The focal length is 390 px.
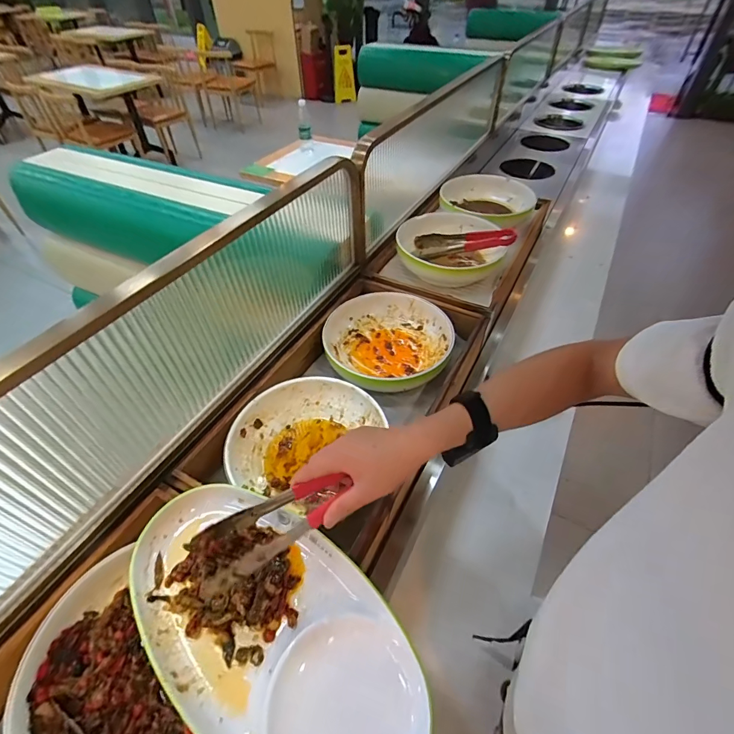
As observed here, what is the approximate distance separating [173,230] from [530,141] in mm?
1559

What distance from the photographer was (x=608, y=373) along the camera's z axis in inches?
16.58

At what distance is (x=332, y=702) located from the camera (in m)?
0.380

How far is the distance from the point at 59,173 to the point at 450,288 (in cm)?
114.2

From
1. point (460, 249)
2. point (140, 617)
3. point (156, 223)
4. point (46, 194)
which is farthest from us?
point (46, 194)

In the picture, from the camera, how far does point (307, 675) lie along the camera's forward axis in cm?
39.0

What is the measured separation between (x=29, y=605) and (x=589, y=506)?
1642mm

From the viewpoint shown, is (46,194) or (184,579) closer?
(184,579)

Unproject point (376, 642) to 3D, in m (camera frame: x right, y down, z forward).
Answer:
(0.010, 0.283, 0.405)

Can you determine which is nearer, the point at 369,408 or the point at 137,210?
the point at 369,408

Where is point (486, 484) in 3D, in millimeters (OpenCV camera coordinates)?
(237, 233, 782)

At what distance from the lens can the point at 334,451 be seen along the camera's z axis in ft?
1.445

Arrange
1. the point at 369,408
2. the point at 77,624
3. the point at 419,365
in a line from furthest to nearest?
the point at 419,365
the point at 369,408
the point at 77,624

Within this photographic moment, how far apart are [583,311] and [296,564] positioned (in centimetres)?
115.9

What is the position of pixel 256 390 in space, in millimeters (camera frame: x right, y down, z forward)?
(-185, 40, 660)

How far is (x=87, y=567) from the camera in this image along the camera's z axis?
48.3cm

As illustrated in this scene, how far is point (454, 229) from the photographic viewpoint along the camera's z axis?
96.5 centimetres

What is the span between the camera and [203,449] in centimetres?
59.0

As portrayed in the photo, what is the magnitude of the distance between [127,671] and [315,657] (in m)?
0.215

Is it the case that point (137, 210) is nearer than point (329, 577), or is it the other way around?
point (329, 577)

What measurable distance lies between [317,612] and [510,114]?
2.159 m

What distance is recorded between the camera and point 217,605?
1.368 ft

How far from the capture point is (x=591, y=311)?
1.217m
